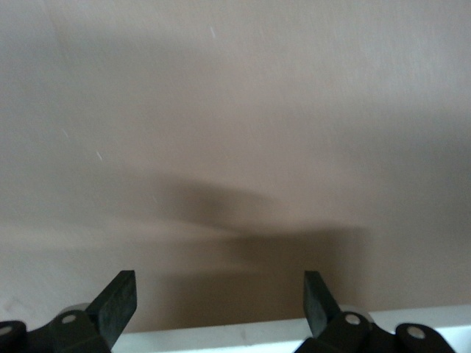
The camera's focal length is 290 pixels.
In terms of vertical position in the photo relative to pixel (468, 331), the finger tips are further up.
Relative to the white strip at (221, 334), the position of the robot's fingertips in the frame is higher.
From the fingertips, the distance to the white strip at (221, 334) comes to 26 mm.
